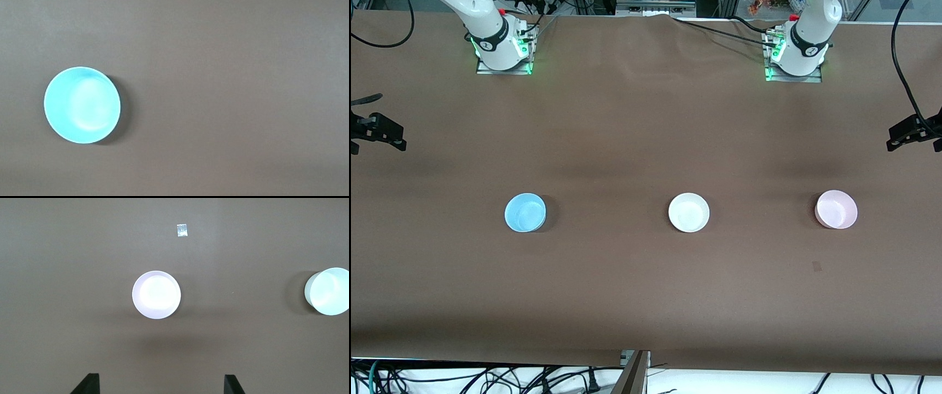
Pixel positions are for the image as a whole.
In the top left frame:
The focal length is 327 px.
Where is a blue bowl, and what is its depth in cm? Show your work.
Location: (82, 104)
Edges: (82, 66), (82, 143)
Size in pixels = 143 - 66 = 77 px
Real size: about 12.1 cm
Distance = focal length * real size / size in pixels = 327 * 12.1 / 77 = 51.4 cm
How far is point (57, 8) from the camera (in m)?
0.53
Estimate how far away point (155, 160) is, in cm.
56.0
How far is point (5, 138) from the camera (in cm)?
55.7
